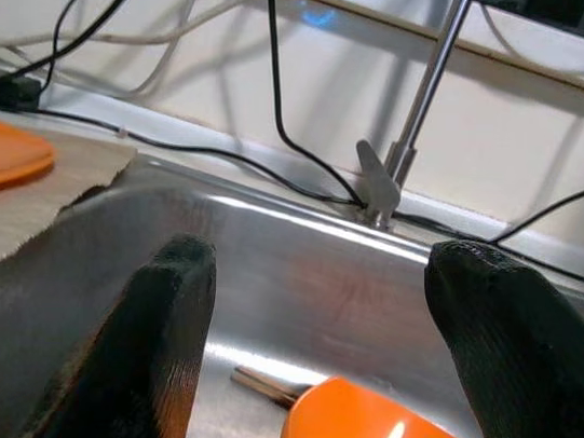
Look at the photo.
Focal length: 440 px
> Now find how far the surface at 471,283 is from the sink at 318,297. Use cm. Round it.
37cm
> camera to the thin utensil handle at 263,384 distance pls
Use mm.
435mm
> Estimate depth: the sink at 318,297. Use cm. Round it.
44cm
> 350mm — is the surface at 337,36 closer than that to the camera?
no
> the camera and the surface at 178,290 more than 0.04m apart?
yes
